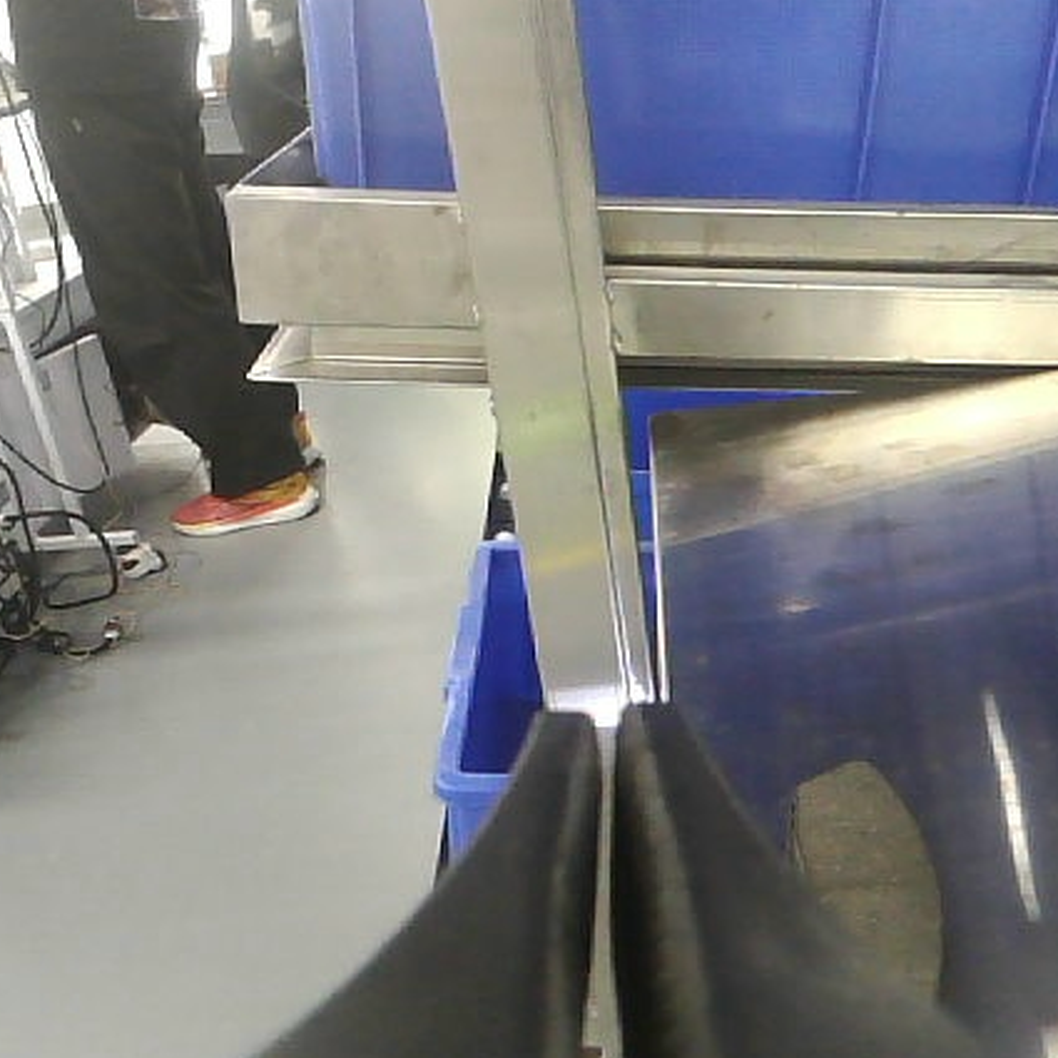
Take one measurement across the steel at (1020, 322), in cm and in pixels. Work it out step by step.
Physical size ≈ 4.3 cm
Endpoints: (1020, 365), (1022, 280)
Apparent size = √((1022 − 1020)² + (365 − 280)²) = 85 px
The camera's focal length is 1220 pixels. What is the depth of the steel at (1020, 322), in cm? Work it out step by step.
Depth = focal length × physical size / apparent size = 1220 × 4.3 / 85 = 61.7 cm
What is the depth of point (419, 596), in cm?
221.3
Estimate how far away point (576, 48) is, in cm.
56.2
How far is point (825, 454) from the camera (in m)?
0.569
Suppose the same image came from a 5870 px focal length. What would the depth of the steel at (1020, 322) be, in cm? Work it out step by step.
Depth = focal length × physical size / apparent size = 5870 × 4.3 / 85 = 297.0 cm
